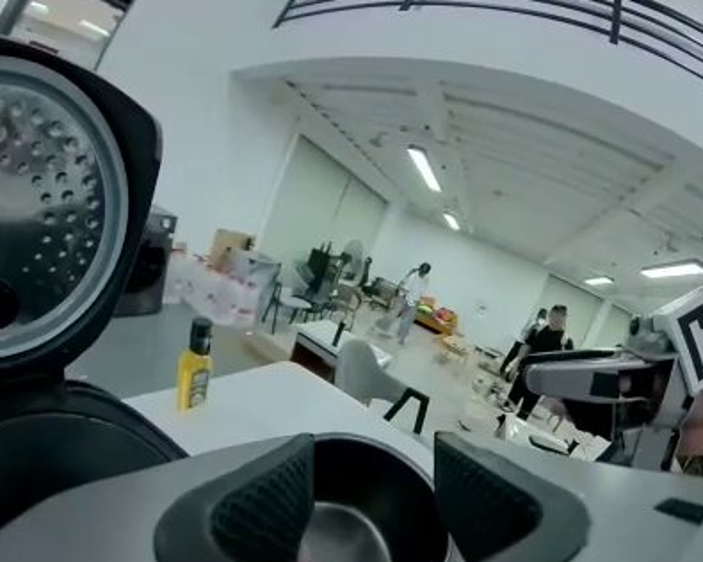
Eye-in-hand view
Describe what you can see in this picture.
A gripper is held over a dark round pot near an open-lidded cooker and a white table, in a large white room with chairs, people and another robot arm in the background.
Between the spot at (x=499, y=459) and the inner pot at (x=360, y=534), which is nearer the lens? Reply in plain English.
The spot at (x=499, y=459) is the nearer one.
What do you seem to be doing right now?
Handling the pot of a cooker.
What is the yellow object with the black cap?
It is a small bottle with yellow contents, perhaps a sauce or oil.
